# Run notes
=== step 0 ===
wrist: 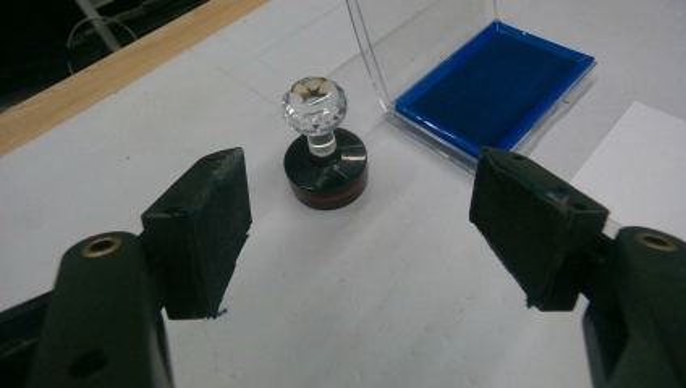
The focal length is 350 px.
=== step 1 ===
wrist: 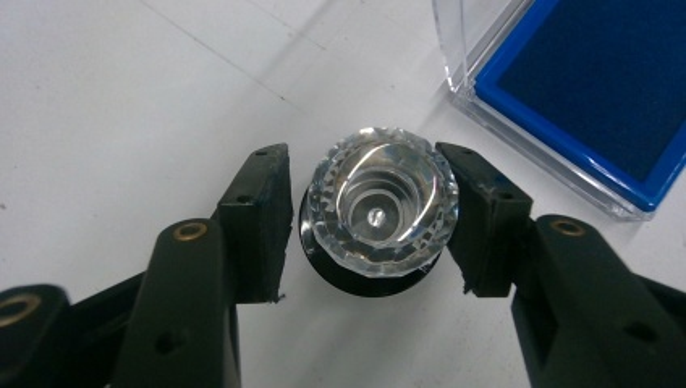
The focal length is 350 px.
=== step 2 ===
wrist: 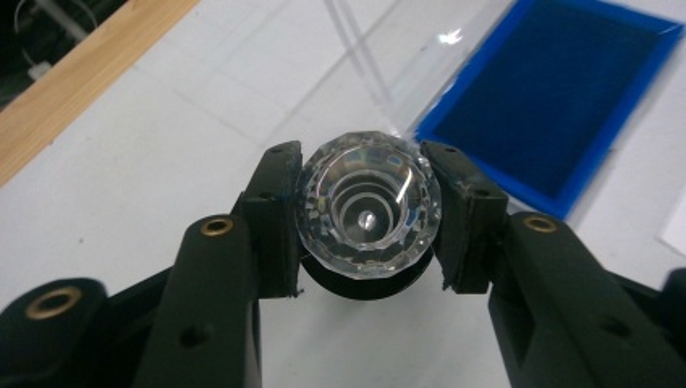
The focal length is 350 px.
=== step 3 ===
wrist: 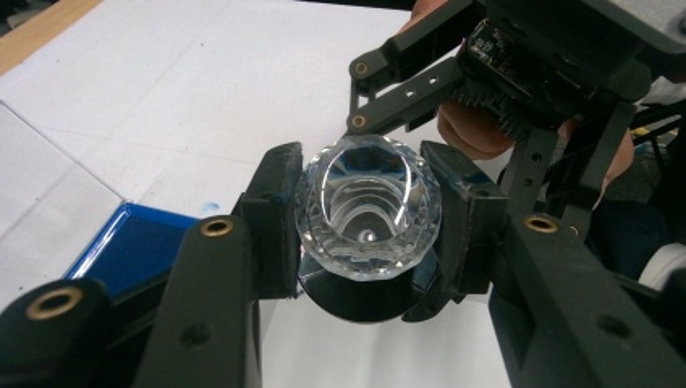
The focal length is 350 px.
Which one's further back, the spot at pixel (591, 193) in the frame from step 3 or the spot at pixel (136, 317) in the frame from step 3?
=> spot at pixel (591, 193) in the frame from step 3
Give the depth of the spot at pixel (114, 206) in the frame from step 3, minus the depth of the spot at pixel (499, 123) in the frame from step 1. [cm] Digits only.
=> 10.3
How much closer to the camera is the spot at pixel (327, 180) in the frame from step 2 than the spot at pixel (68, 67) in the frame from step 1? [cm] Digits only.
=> 6.5
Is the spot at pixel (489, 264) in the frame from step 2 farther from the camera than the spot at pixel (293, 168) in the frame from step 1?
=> nope
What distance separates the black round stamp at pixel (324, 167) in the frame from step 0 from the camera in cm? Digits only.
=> 21.5
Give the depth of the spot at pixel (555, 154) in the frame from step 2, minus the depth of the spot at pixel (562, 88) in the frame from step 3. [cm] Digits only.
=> 4.3
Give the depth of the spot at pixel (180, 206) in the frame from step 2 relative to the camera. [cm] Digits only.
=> 20.9
